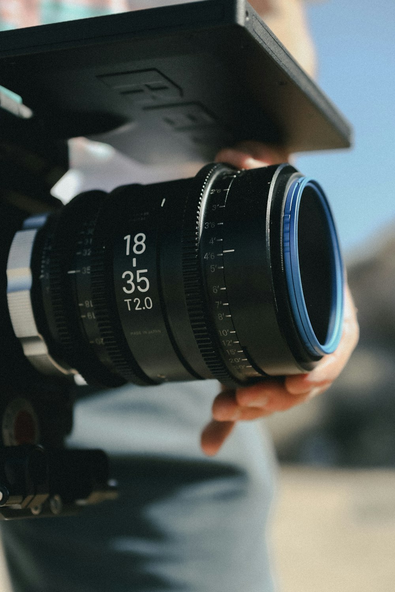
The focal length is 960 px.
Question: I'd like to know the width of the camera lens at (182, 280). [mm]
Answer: Somewhere near 83 millimeters.

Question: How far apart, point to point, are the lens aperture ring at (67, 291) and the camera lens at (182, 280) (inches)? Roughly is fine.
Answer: Around 2 inches, point to point.

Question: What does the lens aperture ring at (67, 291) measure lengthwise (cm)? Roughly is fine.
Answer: 8 centimeters or so.

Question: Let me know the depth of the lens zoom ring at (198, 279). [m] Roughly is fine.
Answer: Roughly 0.39 meters from the viewpoint.

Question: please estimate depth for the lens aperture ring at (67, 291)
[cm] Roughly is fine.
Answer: Maybe 42 centimeters.

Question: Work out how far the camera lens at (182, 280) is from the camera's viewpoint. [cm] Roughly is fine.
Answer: Roughly 39 centimeters.

